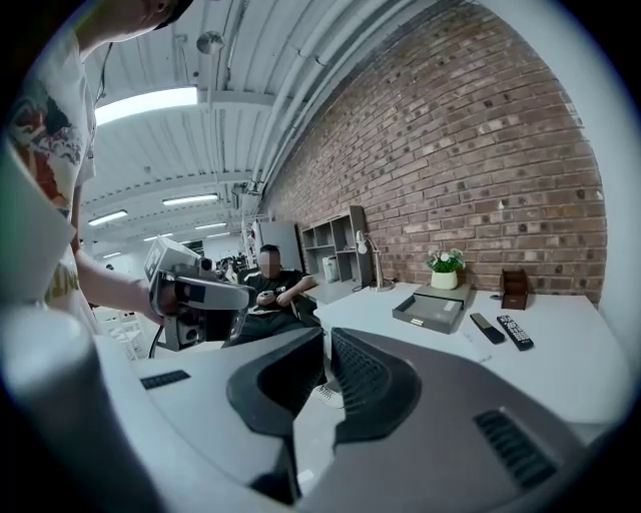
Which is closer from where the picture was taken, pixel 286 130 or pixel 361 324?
pixel 361 324

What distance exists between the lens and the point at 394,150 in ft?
2.598

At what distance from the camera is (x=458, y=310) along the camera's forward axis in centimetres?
43.5

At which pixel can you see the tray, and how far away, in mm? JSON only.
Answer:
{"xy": [434, 312], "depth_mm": 522}

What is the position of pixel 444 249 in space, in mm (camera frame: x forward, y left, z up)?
(694, -640, 34)

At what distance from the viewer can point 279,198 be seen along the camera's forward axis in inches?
106.02

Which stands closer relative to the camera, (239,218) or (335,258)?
(335,258)

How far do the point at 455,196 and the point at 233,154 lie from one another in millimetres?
3129

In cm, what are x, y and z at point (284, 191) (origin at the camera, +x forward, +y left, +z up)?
(241.6, 67.6, 109.2)

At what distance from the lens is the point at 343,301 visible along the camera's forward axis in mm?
859

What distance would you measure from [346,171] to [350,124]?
0.403 meters

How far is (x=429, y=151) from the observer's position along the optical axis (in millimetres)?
625

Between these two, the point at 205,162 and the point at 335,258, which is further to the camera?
the point at 205,162

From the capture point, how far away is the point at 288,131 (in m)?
1.532

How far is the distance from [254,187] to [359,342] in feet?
12.024

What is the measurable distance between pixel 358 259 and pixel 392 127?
3.016 feet

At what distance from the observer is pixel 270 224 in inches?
79.01

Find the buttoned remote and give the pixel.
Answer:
[515,333]

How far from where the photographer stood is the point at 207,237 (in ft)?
12.423
